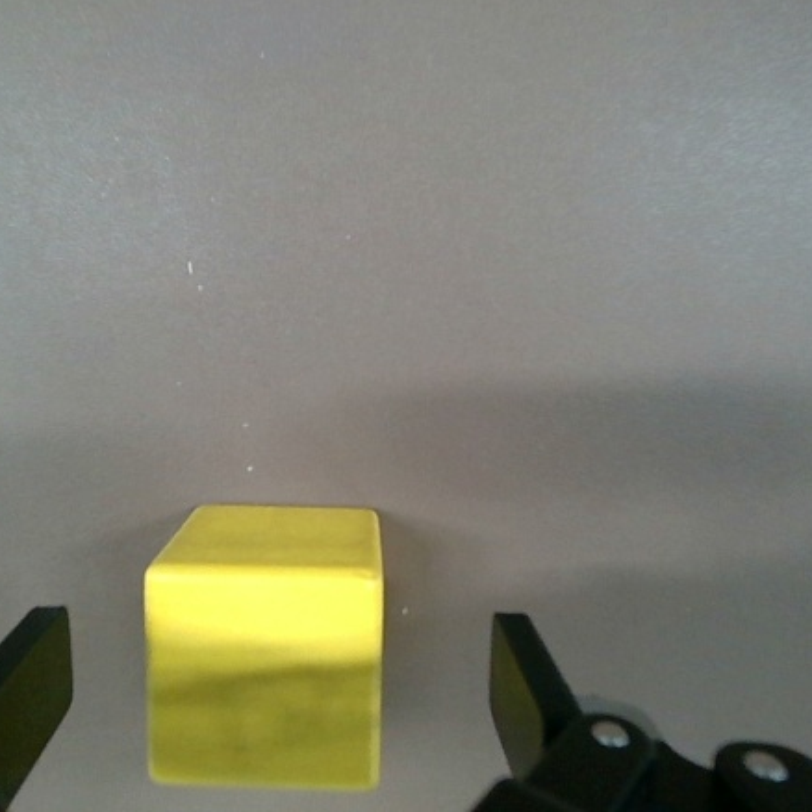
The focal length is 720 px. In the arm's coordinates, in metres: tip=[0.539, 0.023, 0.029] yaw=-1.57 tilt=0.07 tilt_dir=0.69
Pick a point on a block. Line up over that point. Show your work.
Block: pixel (267, 640)
Going straight down, the gripper lands at: (287, 631)
Gap right in the image ≈ -0.003 m
Gap up in the image ≈ 0.005 m
Image right, in the arm's axes = (cos(yaw), sin(yaw)) = (cos(-1.57), sin(-1.57)) = (0.001, -1.000)
Image up, in the arm's axes = (-sin(yaw), cos(yaw)) = (1.000, 0.001)
Move = gap right * image right + gap up * image up = -0.003 * (0.001, -1.000) + 0.005 * (1.000, 0.001) = (0.005, 0.003) m
Target = tip + move = (0.539, 0.023) + (0.005, 0.003) = (0.544, 0.026) m
Length of the move = sqrt(0.005^2 + 0.003^2) = 0.006 m
Lined up before moving (within 0.02 m)? 0.006 < 0.02, so yes
